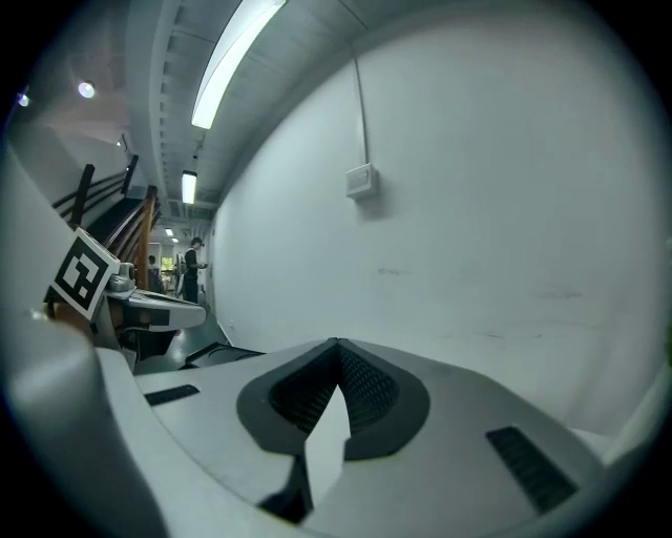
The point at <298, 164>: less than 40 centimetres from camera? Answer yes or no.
No.
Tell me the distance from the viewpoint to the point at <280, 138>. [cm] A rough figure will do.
95 centimetres.
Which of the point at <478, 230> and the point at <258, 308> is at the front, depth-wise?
The point at <478, 230>.
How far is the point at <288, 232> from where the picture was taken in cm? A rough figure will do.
78 centimetres.
